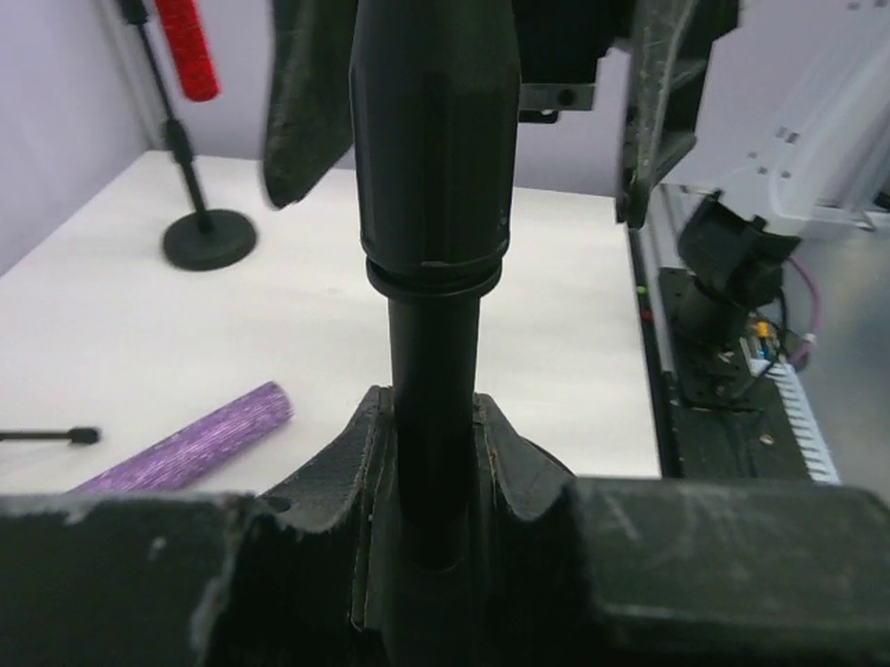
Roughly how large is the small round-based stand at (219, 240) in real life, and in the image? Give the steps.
Actual span ~ 10.7 cm
Edge pixels: (163, 240), (256, 240)
Span in the image = 256 - 163 = 93 px
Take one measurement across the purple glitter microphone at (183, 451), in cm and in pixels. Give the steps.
Actual span ~ 3.8 cm
Edge pixels: (174, 434), (198, 477)
Span in the image = sqrt((198 - 174)**2 + (477 - 434)**2) = 49 px
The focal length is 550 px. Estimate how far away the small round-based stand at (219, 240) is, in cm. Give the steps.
Depth = focal length * actual span / span in the image = 550 * 10.7 / 93 = 63.3 cm
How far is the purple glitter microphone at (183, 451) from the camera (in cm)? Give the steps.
Depth = focal length * actual span / span in the image = 550 * 3.8 / 49 = 42.7 cm
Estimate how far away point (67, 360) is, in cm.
51.4
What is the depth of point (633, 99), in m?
0.132
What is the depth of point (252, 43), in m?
0.724
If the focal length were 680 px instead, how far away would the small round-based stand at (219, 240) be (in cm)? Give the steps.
Depth = focal length * actual span / span in the image = 680 * 10.7 / 93 = 78.2 cm
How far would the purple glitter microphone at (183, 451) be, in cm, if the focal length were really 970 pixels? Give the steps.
Depth = focal length * actual span / span in the image = 970 * 3.8 / 49 = 75.2 cm
